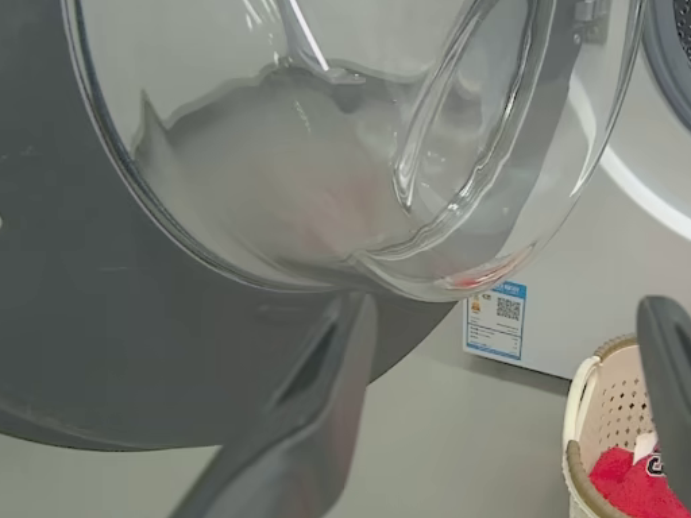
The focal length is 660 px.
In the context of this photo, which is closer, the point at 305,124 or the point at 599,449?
the point at 305,124

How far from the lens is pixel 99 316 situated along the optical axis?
0.816 ft

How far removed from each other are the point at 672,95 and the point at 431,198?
0.32 m

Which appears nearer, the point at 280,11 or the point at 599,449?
the point at 280,11

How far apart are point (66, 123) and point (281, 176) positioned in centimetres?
6.4

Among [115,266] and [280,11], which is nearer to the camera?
[280,11]

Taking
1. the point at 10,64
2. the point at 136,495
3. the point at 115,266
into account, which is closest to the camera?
the point at 10,64

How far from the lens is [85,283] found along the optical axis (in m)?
0.24

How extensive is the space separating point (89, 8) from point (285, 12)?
0.171 feet

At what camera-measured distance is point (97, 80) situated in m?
0.21

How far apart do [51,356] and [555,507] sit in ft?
1.54

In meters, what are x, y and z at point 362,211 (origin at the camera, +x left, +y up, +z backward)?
(-0.007, 0.017, -0.251)

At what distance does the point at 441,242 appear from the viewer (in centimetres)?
27.0

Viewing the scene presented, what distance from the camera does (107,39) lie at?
0.662ft

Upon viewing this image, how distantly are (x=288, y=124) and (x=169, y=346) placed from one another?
0.10 m

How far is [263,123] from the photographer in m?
0.22

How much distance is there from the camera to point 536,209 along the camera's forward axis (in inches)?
11.65

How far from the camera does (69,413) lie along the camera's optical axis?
25.6 cm

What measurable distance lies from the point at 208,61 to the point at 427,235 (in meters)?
0.11

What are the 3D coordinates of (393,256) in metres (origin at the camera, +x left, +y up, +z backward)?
(-0.019, 0.000, -0.265)

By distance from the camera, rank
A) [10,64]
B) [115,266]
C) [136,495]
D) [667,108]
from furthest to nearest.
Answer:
[136,495] > [667,108] > [115,266] > [10,64]

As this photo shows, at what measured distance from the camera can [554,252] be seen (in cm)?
58.0

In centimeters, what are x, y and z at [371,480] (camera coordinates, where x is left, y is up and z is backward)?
(-2.6, -19.9, -61.4)
